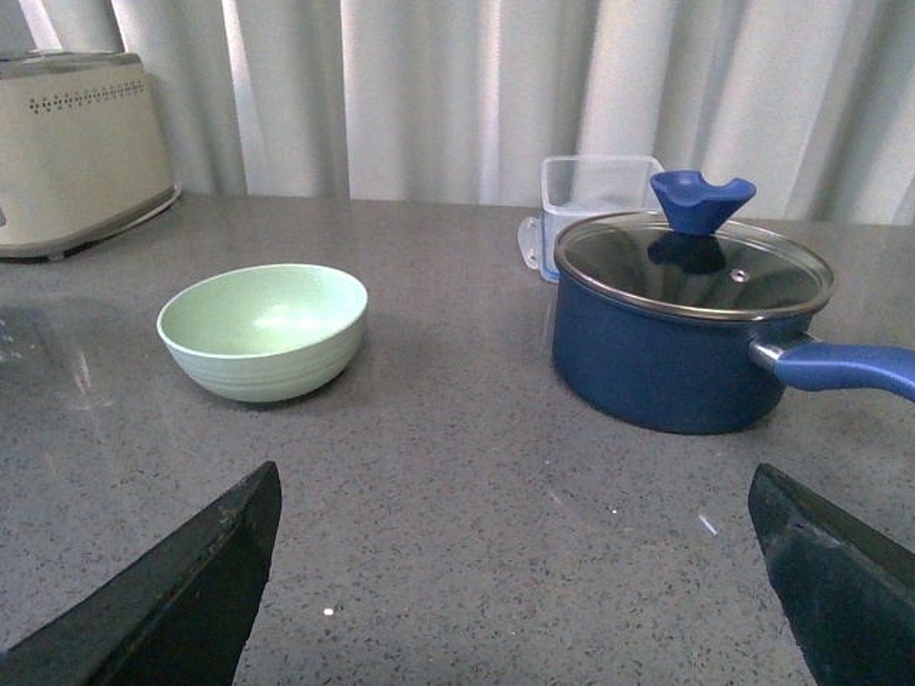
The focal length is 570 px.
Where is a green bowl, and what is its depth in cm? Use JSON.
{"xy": [262, 335], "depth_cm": 43.7}
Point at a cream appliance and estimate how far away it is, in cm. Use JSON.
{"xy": [83, 156], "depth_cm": 61.3}
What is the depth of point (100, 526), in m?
0.291
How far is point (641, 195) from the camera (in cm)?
72.1
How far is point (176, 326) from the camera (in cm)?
37.3
